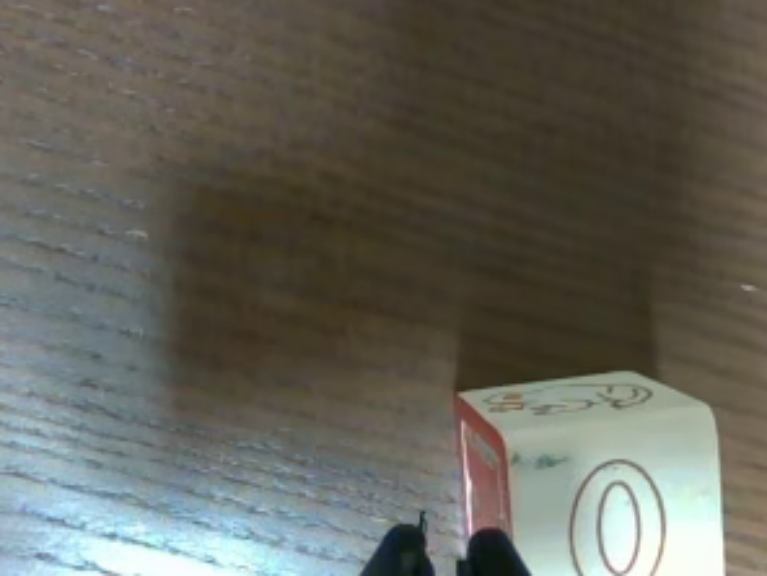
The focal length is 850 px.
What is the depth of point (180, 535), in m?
0.128
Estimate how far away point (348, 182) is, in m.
0.130
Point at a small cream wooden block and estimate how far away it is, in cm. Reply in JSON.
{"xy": [586, 450], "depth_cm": 10.9}
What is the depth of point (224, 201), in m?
0.126
